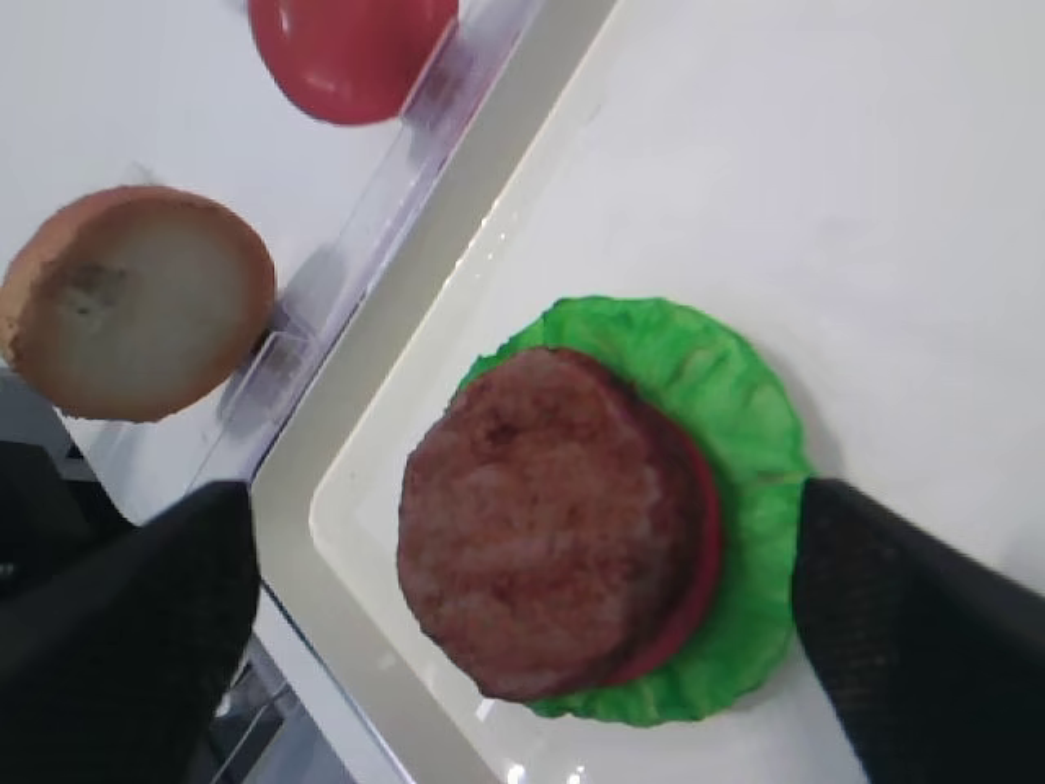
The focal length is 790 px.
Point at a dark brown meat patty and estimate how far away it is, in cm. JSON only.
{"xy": [549, 510], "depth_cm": 19.7}
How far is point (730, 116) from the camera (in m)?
0.249
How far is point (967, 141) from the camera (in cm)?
21.2
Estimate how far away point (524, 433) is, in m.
0.207
